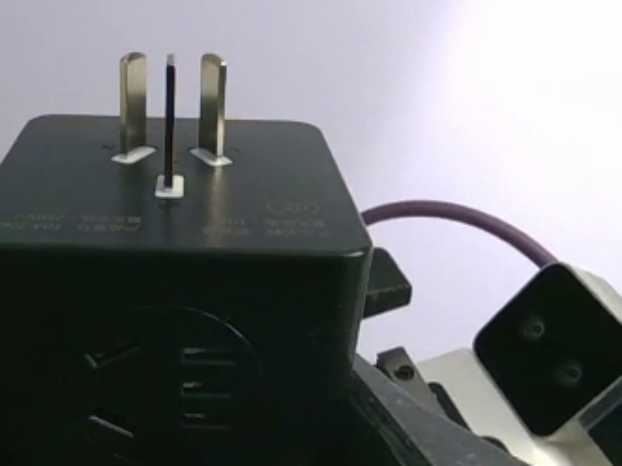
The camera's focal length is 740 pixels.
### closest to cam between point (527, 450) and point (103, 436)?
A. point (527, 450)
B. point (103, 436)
B

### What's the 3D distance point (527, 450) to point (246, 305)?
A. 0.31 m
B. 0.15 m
B

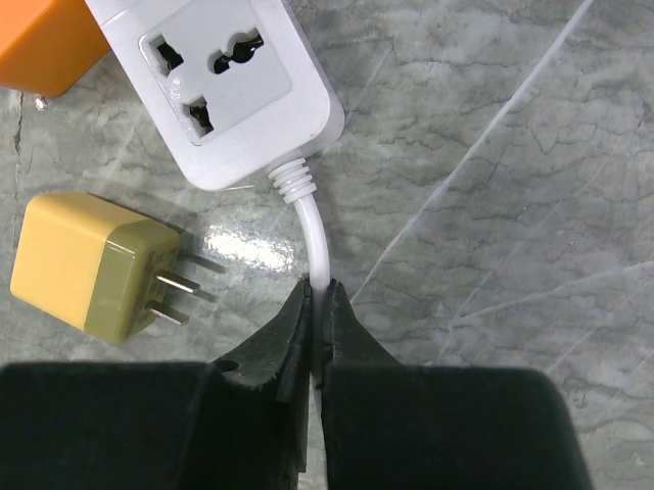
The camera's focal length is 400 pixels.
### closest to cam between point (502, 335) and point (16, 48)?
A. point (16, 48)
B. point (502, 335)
A

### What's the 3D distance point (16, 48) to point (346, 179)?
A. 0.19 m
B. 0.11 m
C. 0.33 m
B

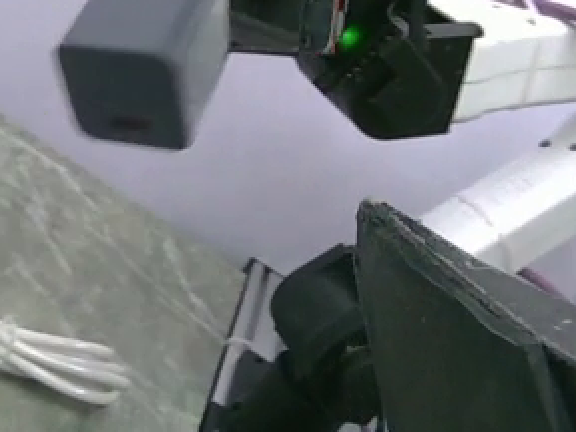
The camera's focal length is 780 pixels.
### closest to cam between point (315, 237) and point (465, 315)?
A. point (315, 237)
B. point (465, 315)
B

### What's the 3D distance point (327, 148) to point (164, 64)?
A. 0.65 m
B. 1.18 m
A

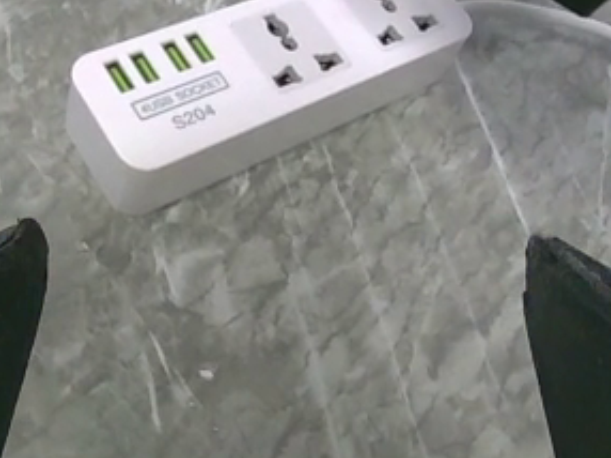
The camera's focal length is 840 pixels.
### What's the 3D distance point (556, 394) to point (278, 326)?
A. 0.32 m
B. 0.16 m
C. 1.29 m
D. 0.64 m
B

